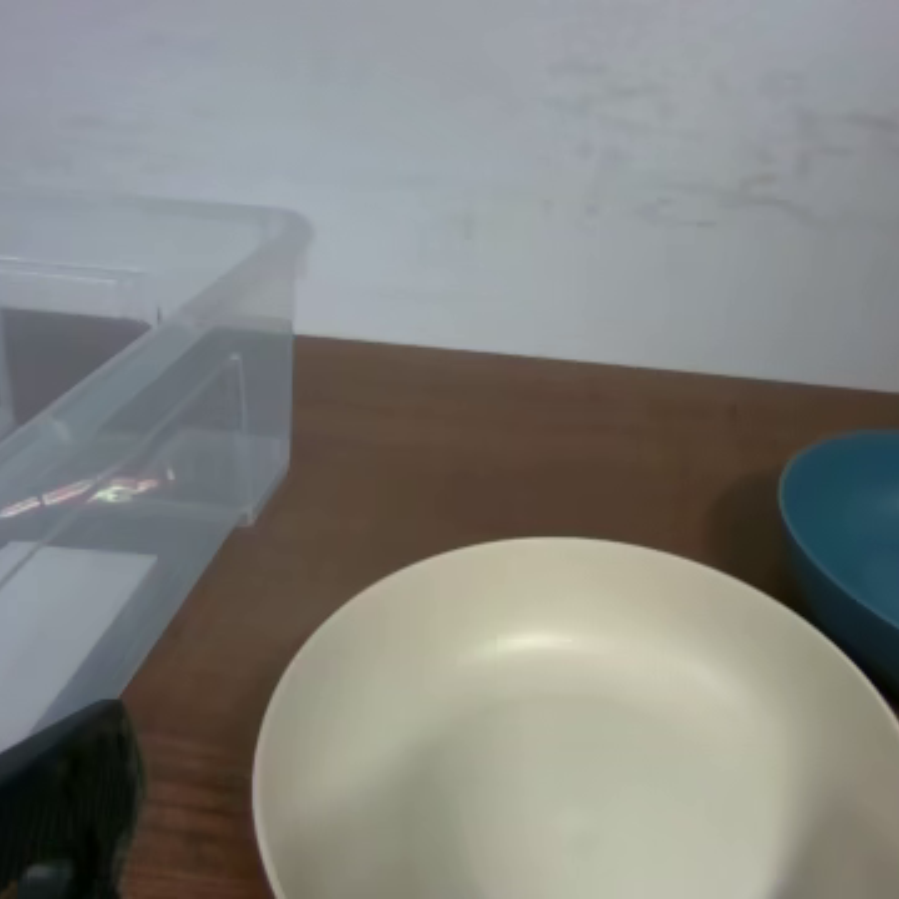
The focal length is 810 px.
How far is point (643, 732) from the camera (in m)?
0.311
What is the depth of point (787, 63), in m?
0.508
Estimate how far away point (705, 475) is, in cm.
49.0
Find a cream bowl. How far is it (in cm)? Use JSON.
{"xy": [598, 735], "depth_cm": 30.9}
